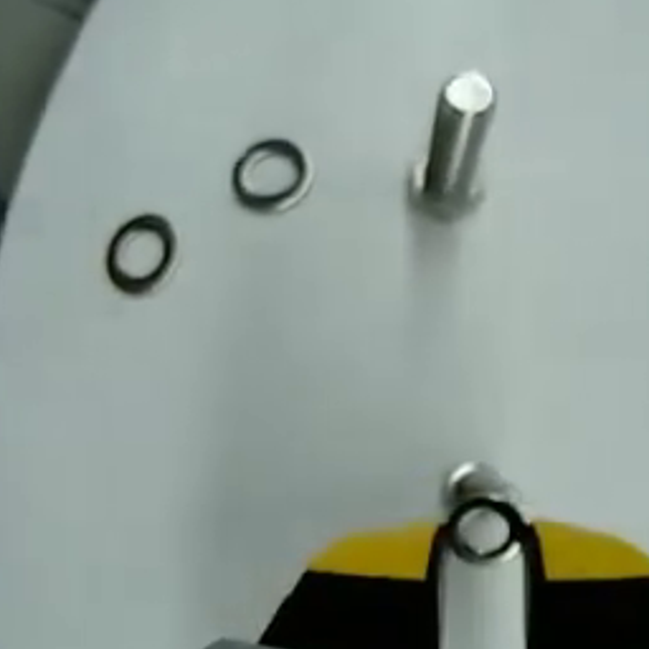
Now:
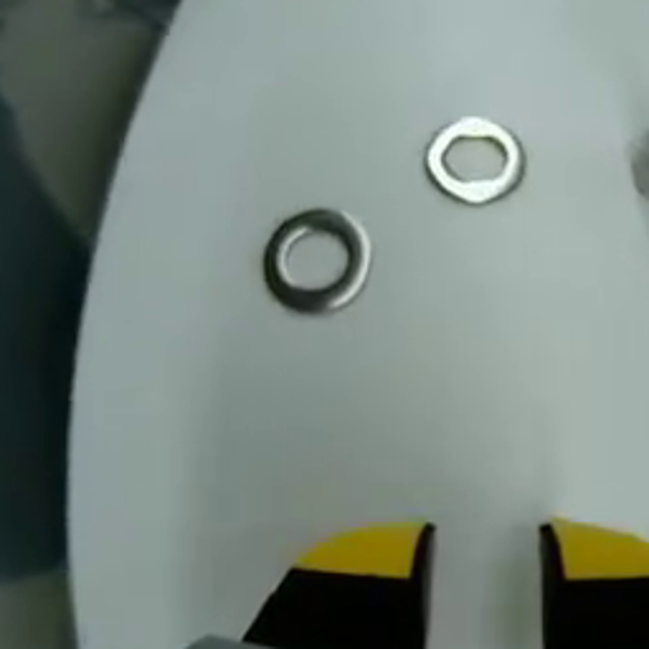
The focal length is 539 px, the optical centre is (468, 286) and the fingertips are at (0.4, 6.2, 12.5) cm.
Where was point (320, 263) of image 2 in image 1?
[145, 256]
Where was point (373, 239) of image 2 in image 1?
[185, 237]
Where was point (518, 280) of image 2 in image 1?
[288, 276]
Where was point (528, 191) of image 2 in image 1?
[313, 200]
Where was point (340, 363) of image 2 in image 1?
[158, 338]
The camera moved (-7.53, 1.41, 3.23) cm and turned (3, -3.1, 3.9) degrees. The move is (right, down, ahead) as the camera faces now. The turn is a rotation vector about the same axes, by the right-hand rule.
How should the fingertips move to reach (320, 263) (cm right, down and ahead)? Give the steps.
Match in image 1: (145, 256)
Lens distortion: too large to triangulate
Estimated depth ~ 17.1 cm
Right of the camera = (x - centre x) * depth / focal length = (320 - 468) * 17.1 / 539 = -4.7 cm
Down from the camera = (y - centre y) * depth / focal length = (263 - 286) * 17.1 / 539 = -0.7 cm
Offset = (right, down, depth) - fingertips = (-4.7, -0.7, 17.1) - (0.4, 6.2, 12.5) = (-5.1, -6.9, 4.6) cm
If I closed now, would that point be between the fingertips? no
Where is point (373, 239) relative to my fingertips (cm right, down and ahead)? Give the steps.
Match in image 1: (185, 237)
Lens distortion: too large to triangulate
Estimated depth ~ 17.5 cm
Right of the camera = (x - centre x) * depth / focal length = (373 - 468) * 17.5 / 539 = -3.1 cm
Down from the camera = (y - centre y) * depth / focal length = (239 - 286) * 17.5 / 539 = -1.5 cm
Offset = (right, down, depth) - fingertips = (-3.1, -1.5, 17.5) - (0.4, 6.2, 12.5) = (-3.5, -7.7, 5.0) cm
If I closed now, would that point be between the fingertips? no
